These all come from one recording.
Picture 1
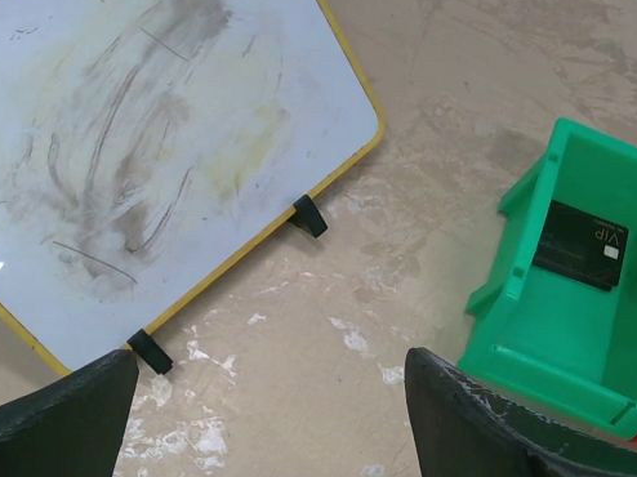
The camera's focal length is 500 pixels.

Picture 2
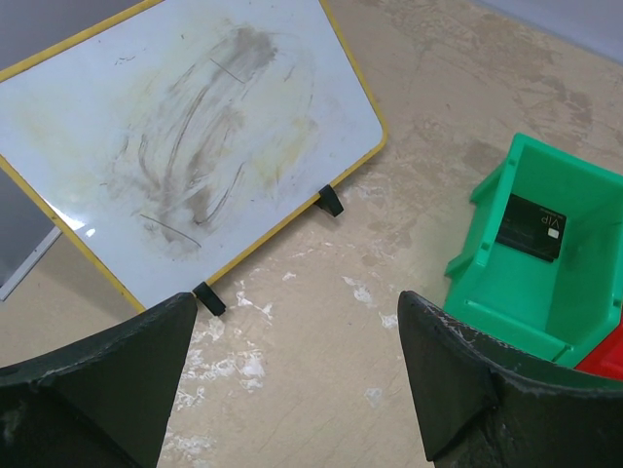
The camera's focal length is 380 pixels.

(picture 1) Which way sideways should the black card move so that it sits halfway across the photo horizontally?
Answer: Left
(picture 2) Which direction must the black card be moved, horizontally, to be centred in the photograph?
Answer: Left
